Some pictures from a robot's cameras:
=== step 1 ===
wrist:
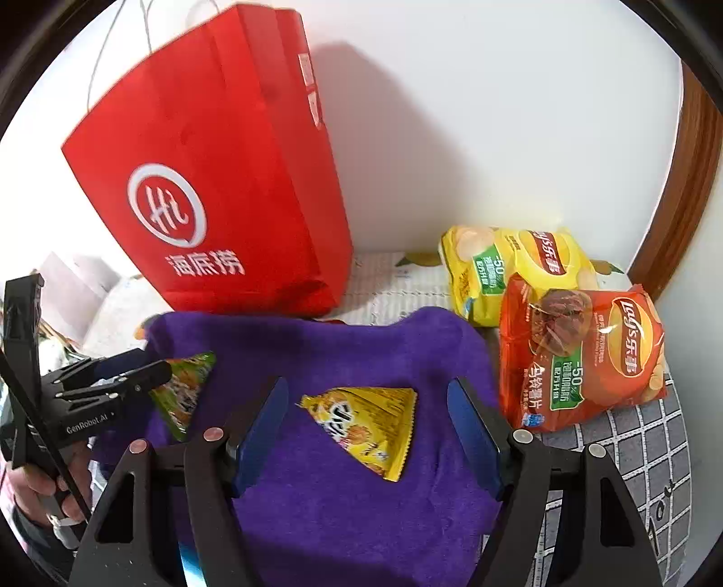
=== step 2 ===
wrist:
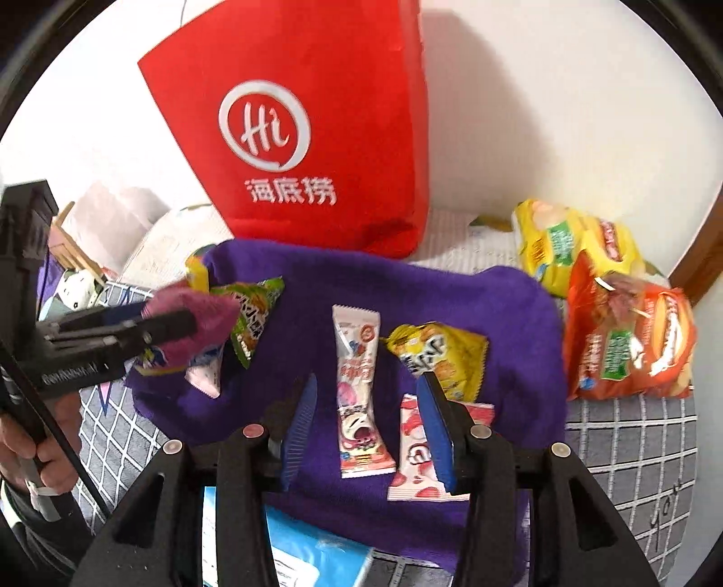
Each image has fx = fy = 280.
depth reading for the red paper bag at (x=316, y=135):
16.7 cm
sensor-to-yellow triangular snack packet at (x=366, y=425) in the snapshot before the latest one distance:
16.0 cm
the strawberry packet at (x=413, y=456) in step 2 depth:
16.2 cm
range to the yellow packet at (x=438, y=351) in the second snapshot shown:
16.5 cm
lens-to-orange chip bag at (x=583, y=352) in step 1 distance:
15.3 cm
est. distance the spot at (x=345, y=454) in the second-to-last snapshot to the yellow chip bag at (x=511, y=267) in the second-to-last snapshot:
20.1 cm
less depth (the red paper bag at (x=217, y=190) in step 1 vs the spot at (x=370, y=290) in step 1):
the red paper bag at (x=217, y=190) in step 1
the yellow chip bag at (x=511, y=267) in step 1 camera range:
21.4 cm
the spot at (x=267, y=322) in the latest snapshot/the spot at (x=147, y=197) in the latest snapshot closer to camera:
the spot at (x=267, y=322) in the latest snapshot
